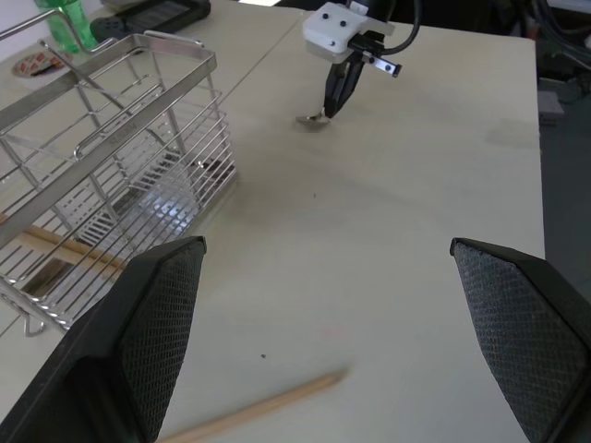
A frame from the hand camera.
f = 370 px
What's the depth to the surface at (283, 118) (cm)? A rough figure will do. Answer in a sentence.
Along the camera's viewing axis, the surface at (283, 118) is 44cm out.

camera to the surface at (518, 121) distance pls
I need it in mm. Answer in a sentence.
The distance from the camera to the surface at (518, 121) is 431mm.

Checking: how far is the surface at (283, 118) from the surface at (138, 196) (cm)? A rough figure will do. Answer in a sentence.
The vector from the surface at (283, 118) to the surface at (138, 196) has a length of 19cm.

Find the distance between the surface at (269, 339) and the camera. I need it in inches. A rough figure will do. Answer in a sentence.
From where the picture was taken, the surface at (269, 339) is about 11in away.

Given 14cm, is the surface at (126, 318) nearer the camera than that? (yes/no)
yes

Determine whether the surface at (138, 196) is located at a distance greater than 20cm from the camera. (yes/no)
yes

